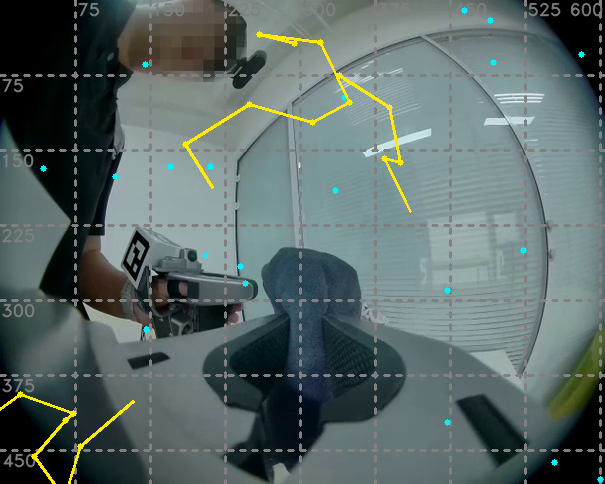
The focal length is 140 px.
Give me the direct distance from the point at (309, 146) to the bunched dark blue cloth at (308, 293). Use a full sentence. Taking depth into account, the point at (309, 146) and the bunched dark blue cloth at (308, 293) are 89 cm apart.
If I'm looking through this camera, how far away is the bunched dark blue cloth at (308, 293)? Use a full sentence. The depth of the bunched dark blue cloth at (308, 293) is 10 cm.
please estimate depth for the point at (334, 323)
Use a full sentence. The depth of the point at (334, 323) is 9 cm.
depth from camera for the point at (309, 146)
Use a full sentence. The point at (309, 146) is at a depth of 75 cm.
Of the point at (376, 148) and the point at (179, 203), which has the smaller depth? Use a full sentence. Of the point at (376, 148) and the point at (179, 203), the lower depth value goes to the point at (376, 148).
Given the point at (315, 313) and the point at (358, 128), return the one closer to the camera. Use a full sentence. Comparing the point at (315, 313) and the point at (358, 128), the smaller distance from the camera belongs to the point at (315, 313).
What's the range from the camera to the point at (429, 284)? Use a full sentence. The point at (429, 284) sits 39 cm from the camera.
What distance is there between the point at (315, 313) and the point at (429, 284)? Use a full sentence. The point at (315, 313) and the point at (429, 284) are 53 cm apart.
